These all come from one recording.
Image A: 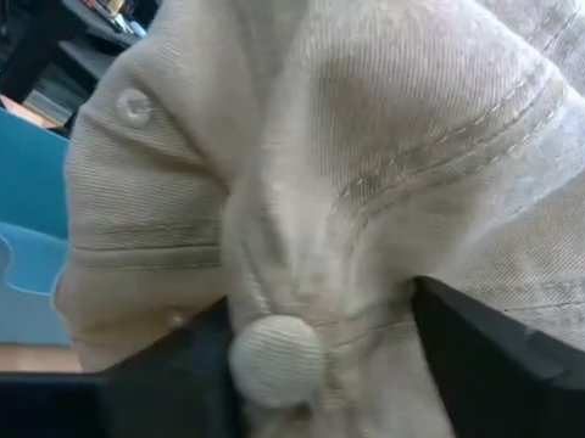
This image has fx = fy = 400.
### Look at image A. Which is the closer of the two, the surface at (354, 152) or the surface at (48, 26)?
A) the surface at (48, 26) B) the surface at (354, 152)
B

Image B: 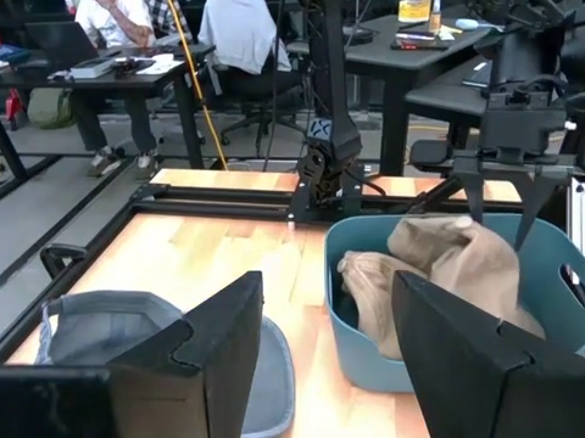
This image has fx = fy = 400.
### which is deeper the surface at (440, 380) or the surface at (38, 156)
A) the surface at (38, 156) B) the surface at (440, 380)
A

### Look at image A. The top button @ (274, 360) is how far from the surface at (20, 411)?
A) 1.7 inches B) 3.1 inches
A

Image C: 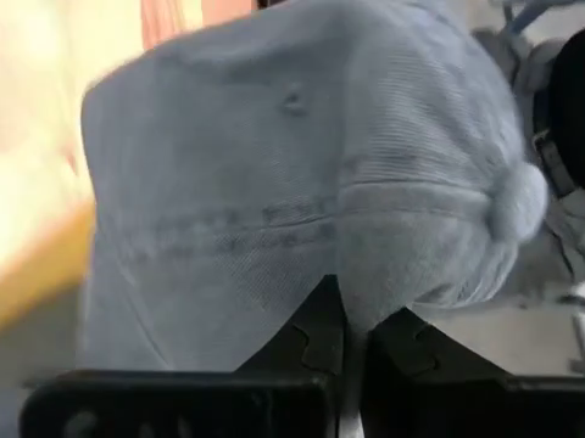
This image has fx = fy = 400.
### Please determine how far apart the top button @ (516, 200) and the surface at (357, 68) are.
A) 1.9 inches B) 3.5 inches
A

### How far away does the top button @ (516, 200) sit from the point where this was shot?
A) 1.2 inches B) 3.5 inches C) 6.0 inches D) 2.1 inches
B

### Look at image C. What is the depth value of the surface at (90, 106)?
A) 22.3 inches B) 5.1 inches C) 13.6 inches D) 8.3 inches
B

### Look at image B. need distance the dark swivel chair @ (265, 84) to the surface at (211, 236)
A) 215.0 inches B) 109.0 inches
B

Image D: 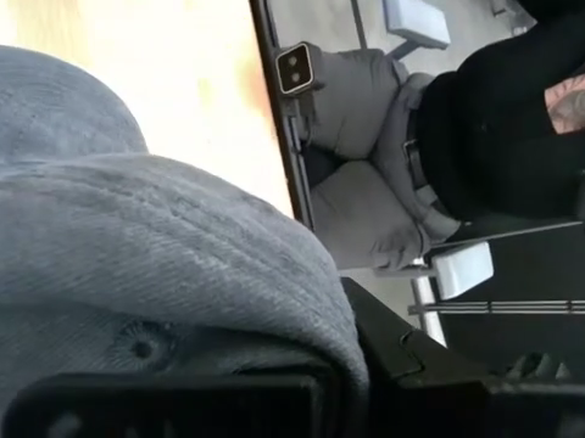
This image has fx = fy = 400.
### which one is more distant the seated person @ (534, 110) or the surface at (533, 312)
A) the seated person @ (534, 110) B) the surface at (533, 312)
B

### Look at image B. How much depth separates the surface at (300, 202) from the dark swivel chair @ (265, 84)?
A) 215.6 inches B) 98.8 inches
B

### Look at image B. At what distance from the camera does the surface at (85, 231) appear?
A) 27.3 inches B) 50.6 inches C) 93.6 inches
C

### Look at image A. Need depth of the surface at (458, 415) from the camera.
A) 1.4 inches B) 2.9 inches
B

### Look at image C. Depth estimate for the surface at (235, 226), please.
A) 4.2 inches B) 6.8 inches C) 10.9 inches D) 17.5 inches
A

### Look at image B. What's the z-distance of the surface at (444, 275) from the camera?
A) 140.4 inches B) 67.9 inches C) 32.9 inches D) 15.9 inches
D

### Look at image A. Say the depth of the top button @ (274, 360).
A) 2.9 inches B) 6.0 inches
A

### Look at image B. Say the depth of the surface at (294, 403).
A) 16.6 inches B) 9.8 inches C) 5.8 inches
A

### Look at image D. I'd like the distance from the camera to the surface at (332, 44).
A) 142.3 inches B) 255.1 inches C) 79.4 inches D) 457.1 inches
C

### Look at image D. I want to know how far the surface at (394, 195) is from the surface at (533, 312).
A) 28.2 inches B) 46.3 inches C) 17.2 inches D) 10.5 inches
B

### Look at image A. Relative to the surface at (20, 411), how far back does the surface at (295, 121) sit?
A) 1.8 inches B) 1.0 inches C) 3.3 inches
A

